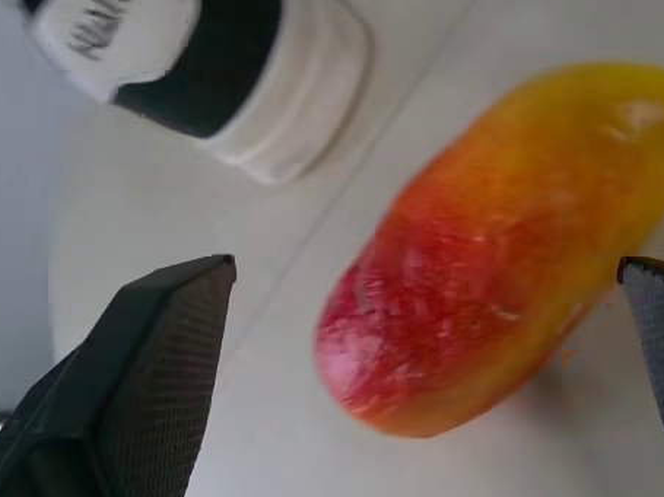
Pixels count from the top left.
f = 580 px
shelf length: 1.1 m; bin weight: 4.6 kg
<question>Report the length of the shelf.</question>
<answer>1.1 m</answer>
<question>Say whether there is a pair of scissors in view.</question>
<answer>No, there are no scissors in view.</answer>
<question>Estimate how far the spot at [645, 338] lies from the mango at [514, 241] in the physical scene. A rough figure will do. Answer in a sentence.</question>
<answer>The estimated distance from the spot at [645, 338] to the mango at [514, 241] is 3 cm.</answer>
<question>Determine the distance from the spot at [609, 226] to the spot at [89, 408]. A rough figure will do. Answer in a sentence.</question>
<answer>The segment joining the spot at [609, 226] and the spot at [89, 408] has a length of 9 cm.</answer>
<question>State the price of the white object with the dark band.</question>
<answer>Can't tell from the photo</answer>
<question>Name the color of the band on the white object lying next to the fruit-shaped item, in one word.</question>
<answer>Black</answer>
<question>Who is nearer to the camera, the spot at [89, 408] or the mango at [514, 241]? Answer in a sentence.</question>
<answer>Looking at the spot at [89, 408] and the mango at [514, 241], the camera sits closer to the spot at [89, 408].</answer>
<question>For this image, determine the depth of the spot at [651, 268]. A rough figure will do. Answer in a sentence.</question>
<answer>The distance between the lens and the spot at [651, 268] is 9 cm.</answer>
